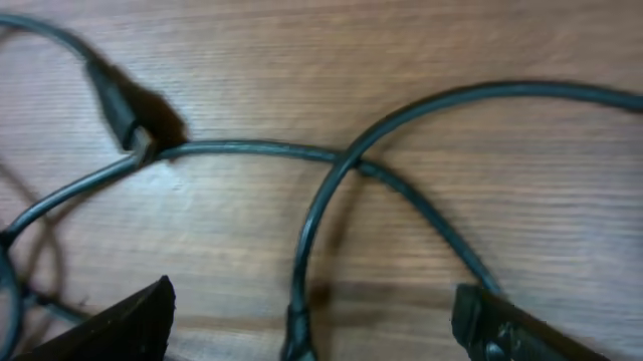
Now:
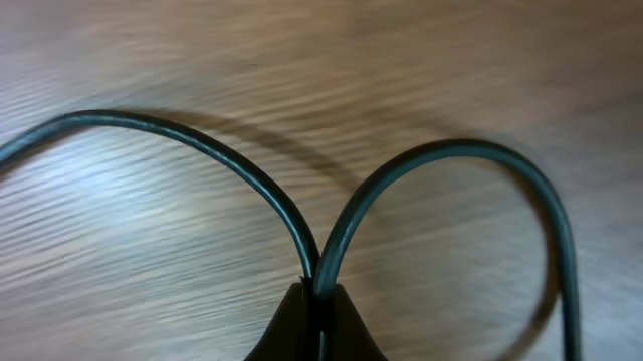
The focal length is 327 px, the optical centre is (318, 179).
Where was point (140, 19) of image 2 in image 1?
[602, 72]
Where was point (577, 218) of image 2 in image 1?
out of view
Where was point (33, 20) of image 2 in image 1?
[490, 43]
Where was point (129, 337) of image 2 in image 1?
out of view
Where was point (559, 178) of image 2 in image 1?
out of view
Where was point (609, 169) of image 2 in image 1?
out of view
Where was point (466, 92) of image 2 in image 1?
out of view
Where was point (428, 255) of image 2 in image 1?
out of view
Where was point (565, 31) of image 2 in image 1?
out of view
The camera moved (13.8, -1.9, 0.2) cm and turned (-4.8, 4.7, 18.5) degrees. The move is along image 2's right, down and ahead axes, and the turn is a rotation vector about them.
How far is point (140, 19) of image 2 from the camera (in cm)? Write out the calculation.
Same point in image 1: (602, 72)
Lens distortion: small
Corrected for the turn = (602, 72) rotated by (4.8, -4.7, -18.5) degrees = (518, -31)
Disparity in x = 518 − 140 = 378 px
Pixels from centre = 518 − 318 = 200 px
Depth = (focal length × move right − pixels from centre × move ahead) / disparity = (327 × 13.8 − 200 × 0.2) / 378 = (4512.6 − 40) / 378 = 4472.6 / 378 = 11.8 cm
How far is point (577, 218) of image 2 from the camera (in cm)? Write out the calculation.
Same point in image 1: out of view, so can't triangulate
Estimated depth ≈ 11.8 cm
